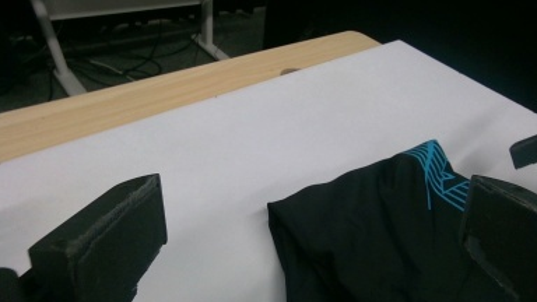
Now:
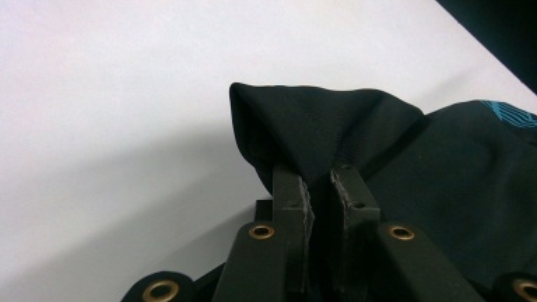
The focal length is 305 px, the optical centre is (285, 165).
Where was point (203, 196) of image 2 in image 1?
[261, 254]
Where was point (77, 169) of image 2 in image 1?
[176, 245]
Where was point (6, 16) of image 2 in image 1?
[123, 149]
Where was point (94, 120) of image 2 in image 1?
[182, 210]
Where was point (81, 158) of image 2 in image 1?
[177, 237]
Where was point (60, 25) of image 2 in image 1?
[153, 148]
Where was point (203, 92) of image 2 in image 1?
[251, 177]
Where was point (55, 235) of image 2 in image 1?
[168, 292]
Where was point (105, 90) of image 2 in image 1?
[186, 187]
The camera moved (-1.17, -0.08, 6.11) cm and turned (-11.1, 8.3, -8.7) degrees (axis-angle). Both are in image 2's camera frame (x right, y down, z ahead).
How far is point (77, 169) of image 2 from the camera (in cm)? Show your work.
Same point in image 1: (176, 245)
Lens distortion: small
Without the rotation = (176, 245) rotated by (11.1, -8.3, 8.7) degrees = (120, 166)
Disparity in x = 120 − 77 = 43 px
Pixels from centre = 120 − 285 = -165 px
Depth = (focal length × move right − pixels from centre × move ahead) / disparity = (305 × (-1.17) − (-165) × 6.11) / 43 = (-356.85 − (-1008.15)) / 43 = 651.3 / 43 = 15.1 cm
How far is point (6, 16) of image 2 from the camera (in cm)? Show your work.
Same point in image 1: (123, 149)
Lens distortion: small
Without the rotation = (123, 149) rotated by (11.1, -8.3, 8.7) degrees = (63, 52)
Disparity in x = 63 − 6 = 57 px
Pixels from centre = 63 − 285 = -222 px
Depth = (focal length × move right − pixels from centre × move ahead) / disparity = (305 × (-1.17) − (-222) × 6.11) / 57 = (-356.85 − (-1356.42)) / 57 = 999.57 / 57 = 17.5 cm
